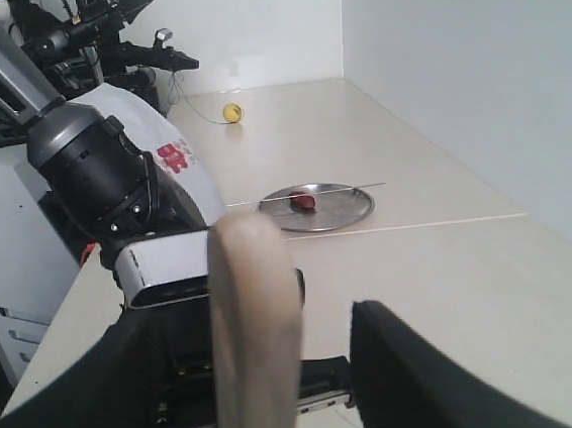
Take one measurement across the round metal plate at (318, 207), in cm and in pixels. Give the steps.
Physical size ≈ 19.8 cm
Edge pixels: (258, 207), (373, 207)
Apparent size = 373 − 258 = 115 px
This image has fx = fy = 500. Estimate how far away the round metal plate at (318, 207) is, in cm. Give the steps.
Depth = focal length × physical size / apparent size = 500 × 19.8 / 115 = 86.1 cm
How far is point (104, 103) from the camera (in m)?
0.785
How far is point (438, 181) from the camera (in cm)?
90.8
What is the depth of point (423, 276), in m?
0.647
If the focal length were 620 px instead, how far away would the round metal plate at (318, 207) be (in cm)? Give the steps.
Depth = focal length × physical size / apparent size = 620 × 19.8 / 115 = 106.7 cm
